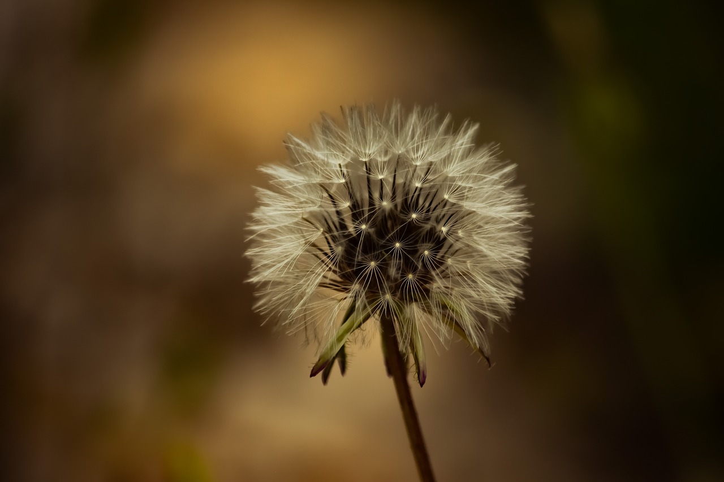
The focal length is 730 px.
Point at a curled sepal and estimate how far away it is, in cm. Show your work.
Position in the image: (341, 337)
Opposite edges: (311, 376), (365, 304)
Span in pixels = sqrt((365 - 311)^2 + (376 - 304)^2) = 90 px
Actual span ≈ 1.3 cm
Depth = focal length * actual span / span in pixels = 730 * 1.3 / 90 = 10.5 cm
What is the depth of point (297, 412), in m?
0.15
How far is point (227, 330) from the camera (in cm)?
15.1
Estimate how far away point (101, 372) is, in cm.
15.1
